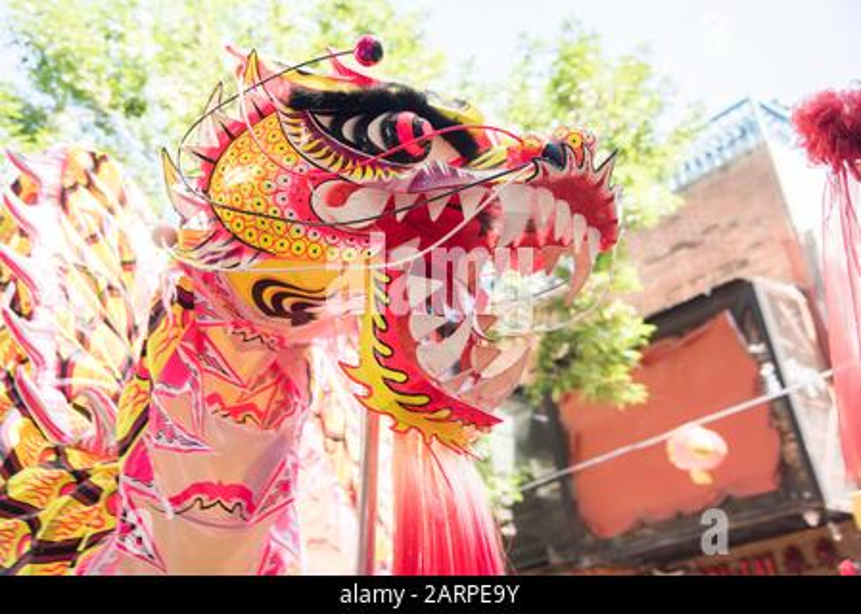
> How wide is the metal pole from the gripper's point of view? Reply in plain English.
It measures about 0.03 meters.
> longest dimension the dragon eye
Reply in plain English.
Roughly 0.18 meters.
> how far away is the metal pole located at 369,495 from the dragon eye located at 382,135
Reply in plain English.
Just about 0.62 meters.
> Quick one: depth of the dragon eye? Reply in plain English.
I'd say 1.97 meters.
